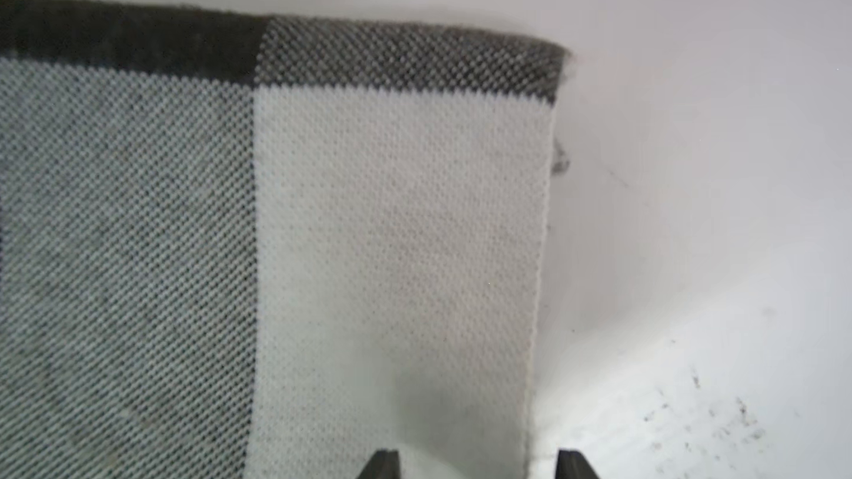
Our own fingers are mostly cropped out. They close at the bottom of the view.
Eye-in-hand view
how far left or right do the fingers have to go to be in line with the fabric at column 225, row 214
In cm, please.
Answer:
Should be 6.2 centimeters left.
how far forward along the approach axis is the fabric at column 225, row 214 relative to the finger tips
In cm, please.
Answer:
Still 3.1 centimeters.
